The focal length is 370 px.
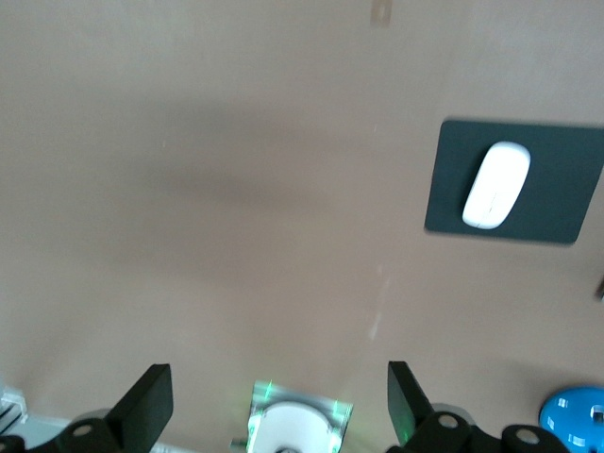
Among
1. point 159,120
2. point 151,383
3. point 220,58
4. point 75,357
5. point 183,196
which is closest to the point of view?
point 151,383

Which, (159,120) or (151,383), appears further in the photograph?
(159,120)

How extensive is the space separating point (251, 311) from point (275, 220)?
182mm

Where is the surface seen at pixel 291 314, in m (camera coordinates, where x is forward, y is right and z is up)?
(0.630, -0.024, -0.145)

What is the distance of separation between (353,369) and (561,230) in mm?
397

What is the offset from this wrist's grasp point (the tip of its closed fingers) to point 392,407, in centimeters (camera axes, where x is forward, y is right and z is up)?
(-2.0, 4.5, -0.8)

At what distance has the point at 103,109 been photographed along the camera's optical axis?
53.8 cm

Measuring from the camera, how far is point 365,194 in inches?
20.74

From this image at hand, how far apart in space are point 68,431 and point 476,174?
1.666 ft

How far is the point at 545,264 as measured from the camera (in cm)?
52.6

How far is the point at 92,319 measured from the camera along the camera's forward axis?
2.330 ft

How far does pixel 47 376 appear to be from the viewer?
0.799m

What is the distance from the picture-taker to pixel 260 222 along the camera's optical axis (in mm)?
571

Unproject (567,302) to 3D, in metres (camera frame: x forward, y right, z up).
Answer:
(0.543, 0.394, -0.108)

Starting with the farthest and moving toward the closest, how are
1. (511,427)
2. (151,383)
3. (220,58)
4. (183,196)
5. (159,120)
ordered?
1. (183,196)
2. (159,120)
3. (220,58)
4. (151,383)
5. (511,427)

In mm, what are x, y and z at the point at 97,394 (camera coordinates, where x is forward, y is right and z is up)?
(798, -456, -360)

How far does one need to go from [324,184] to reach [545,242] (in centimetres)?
32.4

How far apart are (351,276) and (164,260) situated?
31.9 centimetres

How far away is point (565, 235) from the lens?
1.656 feet

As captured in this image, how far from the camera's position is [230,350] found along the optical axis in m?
0.685

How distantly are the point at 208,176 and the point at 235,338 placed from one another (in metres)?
0.304

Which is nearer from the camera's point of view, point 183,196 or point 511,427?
point 511,427

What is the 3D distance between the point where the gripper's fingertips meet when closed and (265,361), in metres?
0.553

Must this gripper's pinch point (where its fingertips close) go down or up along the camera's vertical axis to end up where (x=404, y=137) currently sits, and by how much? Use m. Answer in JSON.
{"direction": "up", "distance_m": 0.187}

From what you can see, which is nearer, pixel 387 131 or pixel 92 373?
pixel 387 131

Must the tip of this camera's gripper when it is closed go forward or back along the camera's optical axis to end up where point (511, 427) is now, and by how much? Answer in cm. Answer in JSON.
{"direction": "back", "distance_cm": 6.5}

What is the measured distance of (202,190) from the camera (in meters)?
0.565
